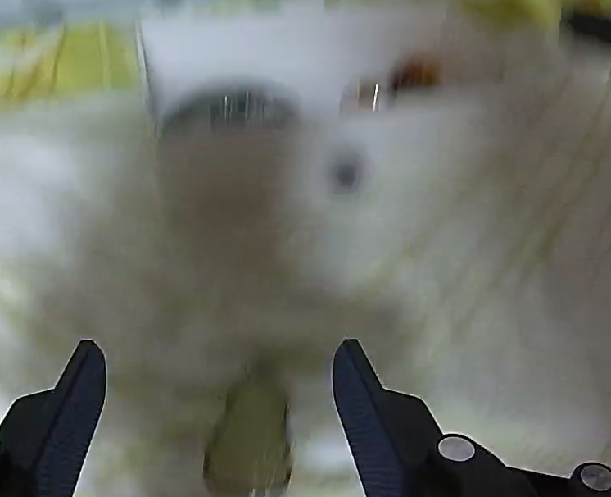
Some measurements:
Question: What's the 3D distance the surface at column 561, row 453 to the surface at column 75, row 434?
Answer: Estimated: 6.3 in.

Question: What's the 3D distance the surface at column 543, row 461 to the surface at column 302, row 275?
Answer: Estimated: 4.6 in.

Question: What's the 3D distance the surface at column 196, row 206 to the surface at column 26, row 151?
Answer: Estimated: 4.0 in.

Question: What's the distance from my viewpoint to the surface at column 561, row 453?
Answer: 6.2 in from the camera.

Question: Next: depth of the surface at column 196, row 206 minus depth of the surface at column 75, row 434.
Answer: My estimate is 4.6 in.

